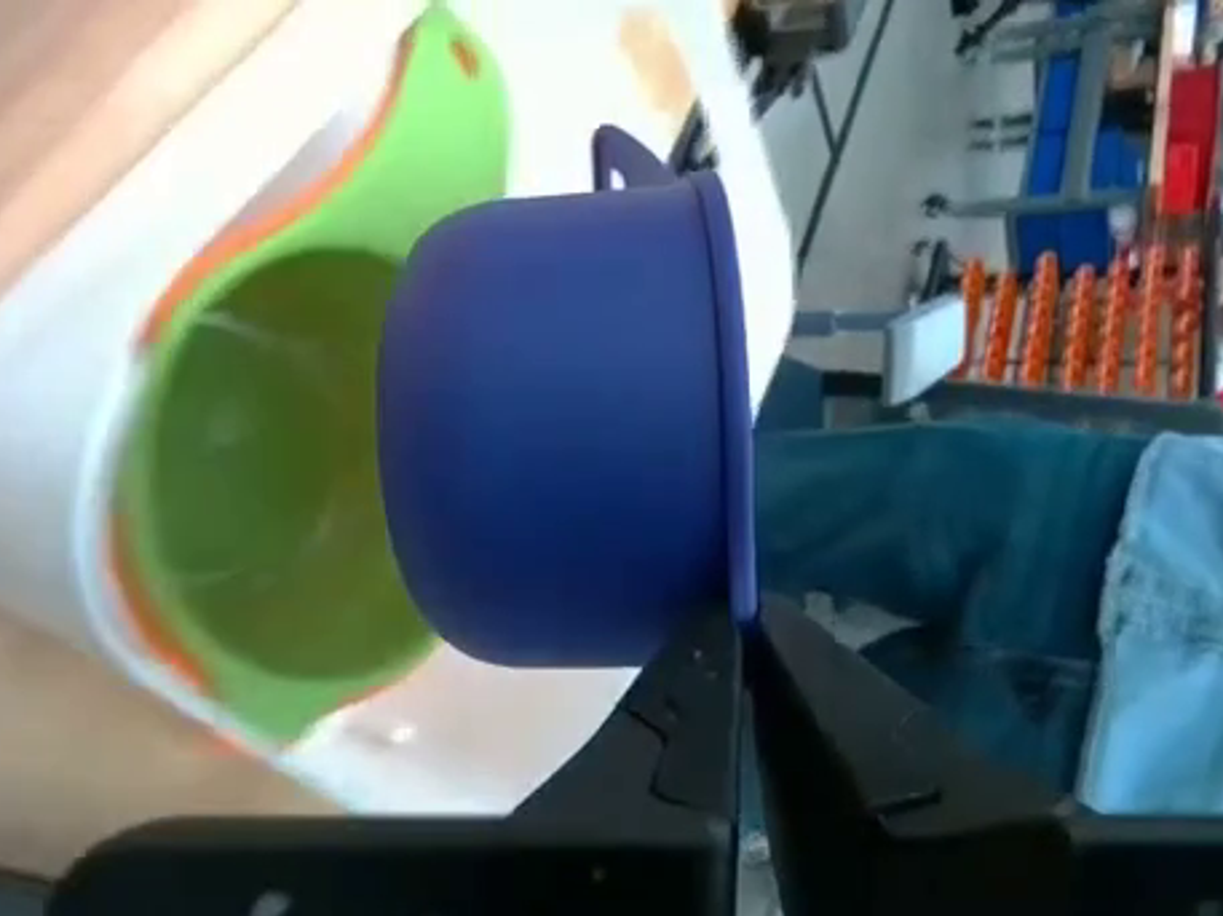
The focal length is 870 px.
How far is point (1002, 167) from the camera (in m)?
3.962
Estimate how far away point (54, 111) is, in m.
0.158
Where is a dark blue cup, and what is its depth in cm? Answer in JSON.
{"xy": [568, 470], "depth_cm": 10.7}
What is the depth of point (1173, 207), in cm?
344.4
